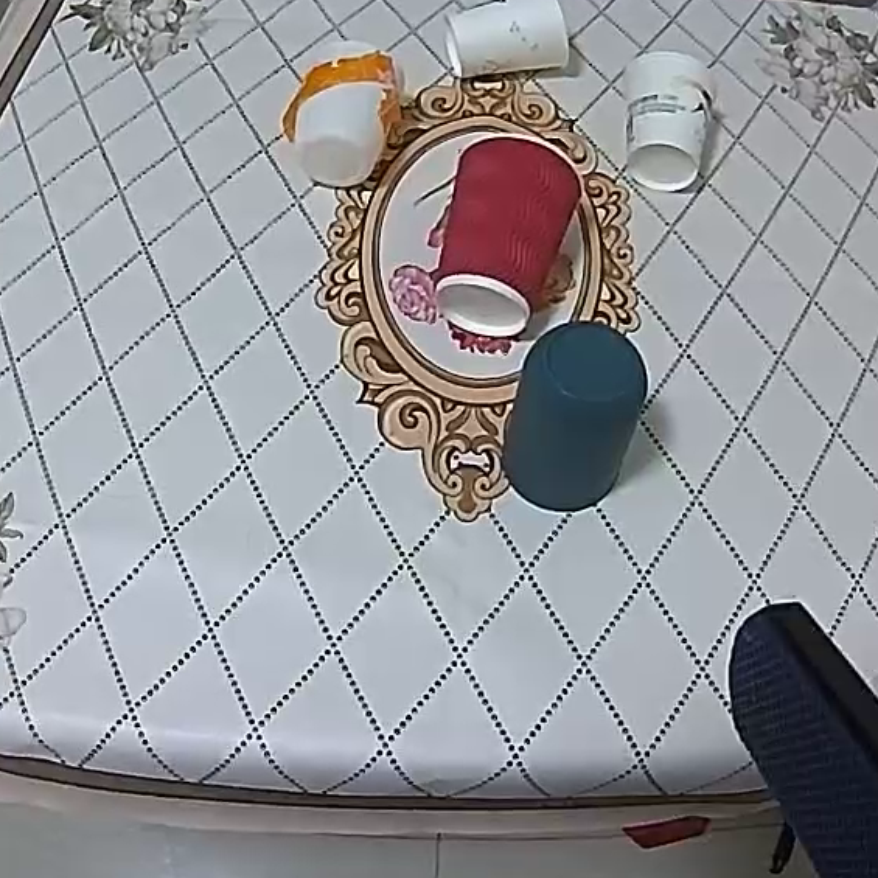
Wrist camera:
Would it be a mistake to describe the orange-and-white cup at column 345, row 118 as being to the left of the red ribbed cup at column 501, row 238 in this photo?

no

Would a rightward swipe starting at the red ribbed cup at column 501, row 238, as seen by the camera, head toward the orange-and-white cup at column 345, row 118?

no

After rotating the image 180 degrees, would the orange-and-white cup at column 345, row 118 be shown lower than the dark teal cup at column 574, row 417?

yes

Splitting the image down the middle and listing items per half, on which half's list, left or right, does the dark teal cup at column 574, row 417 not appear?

left

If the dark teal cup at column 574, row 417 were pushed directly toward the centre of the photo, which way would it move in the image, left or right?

left

